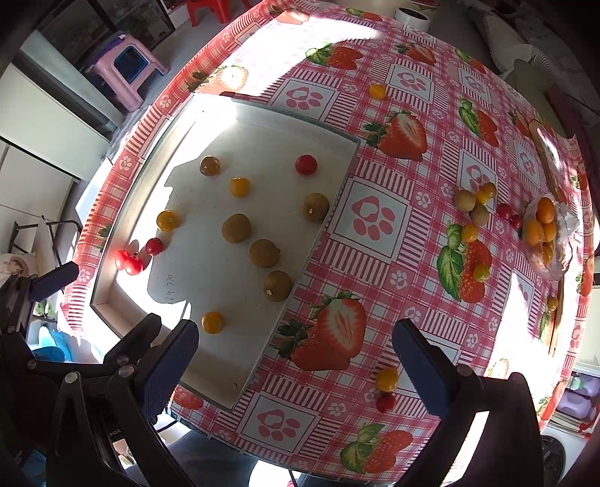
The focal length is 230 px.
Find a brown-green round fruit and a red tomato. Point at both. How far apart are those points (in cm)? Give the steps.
Brown-green round fruit: pixel (263, 251), depth ≈ 20.1 cm
Red tomato: pixel (305, 163), depth ≈ 21.4 cm
Difference across the image ≈ 9.4 cm
Depth difference = 21.4 - 20.1 = 1.3 cm
Total distance = √(difference across the image² + depth difference²) = √(9.4² + 1.3²) = 9.5 cm
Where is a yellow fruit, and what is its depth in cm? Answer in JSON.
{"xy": [386, 381], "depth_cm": 19.0}
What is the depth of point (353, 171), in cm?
23.1
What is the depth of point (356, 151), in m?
0.200
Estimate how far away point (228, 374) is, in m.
0.210
